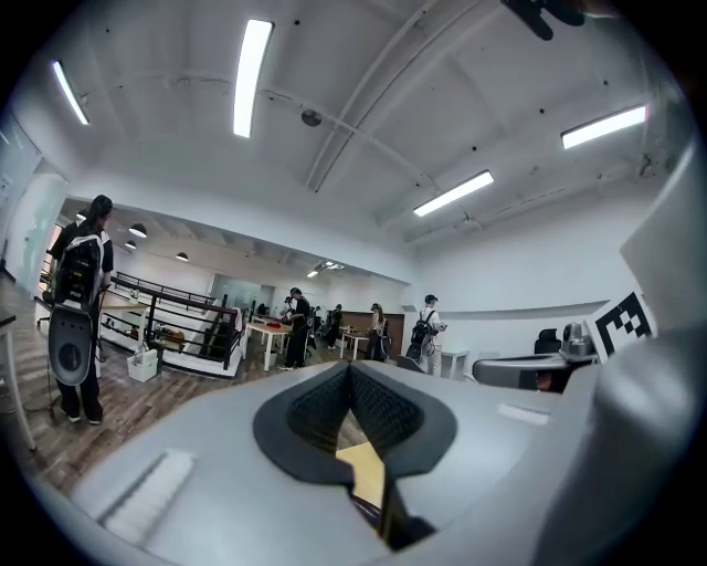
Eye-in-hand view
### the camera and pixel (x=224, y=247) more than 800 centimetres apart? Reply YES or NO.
NO

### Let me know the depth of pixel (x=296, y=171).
~273.8 centimetres

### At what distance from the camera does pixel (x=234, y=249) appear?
~474.4 centimetres

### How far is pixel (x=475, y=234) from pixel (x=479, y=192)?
~98.5 centimetres

